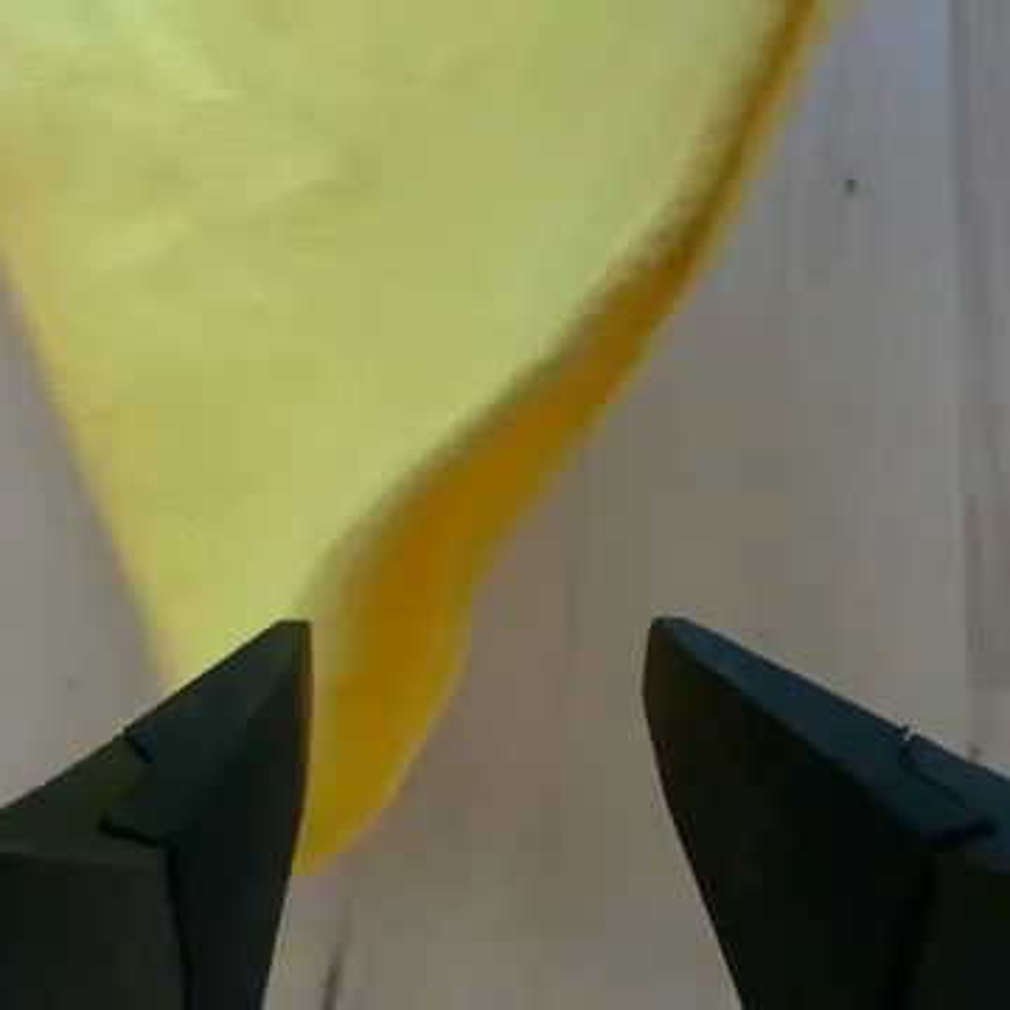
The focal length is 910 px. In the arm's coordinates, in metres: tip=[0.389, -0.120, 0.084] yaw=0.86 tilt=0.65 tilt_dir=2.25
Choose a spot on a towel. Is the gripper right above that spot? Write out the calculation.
Towel: at (357, 758)
Where the gripper would land: (384, 722)
Offset right in the image ≈ -0.006 m
Offset up in the image ≈ -0.008 m
Image right, in the arm's axes = (cos(yaw), sin(yaw)) = (cos(0.86), sin(0.86)) = (0.652, 0.758)
Image up, in the arm's axes = (-sin(yaw), cos(yaw)) = (-0.758, 0.652)
Move = offset right · image right + offset up · image up = -0.006 · (0.652, 0.758) + (-0.008) · (-0.758, 0.652) = (0.002, -0.010) m
New position = tip + move = (0.389, -0.120) + (0.002, -0.010) = (0.391, -0.130) m
Distance to move = √(0.002² + (-0.010)²) = 0.010 m
Lined up (within 0.02 m)? 0.010 < 0.02, so yes
